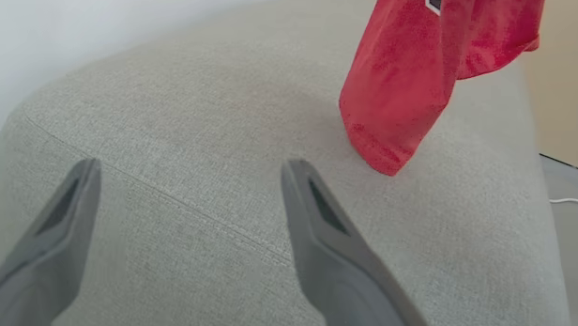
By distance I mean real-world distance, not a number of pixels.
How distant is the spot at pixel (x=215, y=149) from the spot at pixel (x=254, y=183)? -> ~5 centimetres.
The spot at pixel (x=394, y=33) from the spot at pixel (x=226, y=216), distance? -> ~20 centimetres.
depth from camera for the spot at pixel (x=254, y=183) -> ~39 centimetres.
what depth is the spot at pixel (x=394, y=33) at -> ~38 centimetres.
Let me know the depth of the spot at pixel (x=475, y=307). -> ~36 centimetres.
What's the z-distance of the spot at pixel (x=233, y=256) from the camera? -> ~36 centimetres.
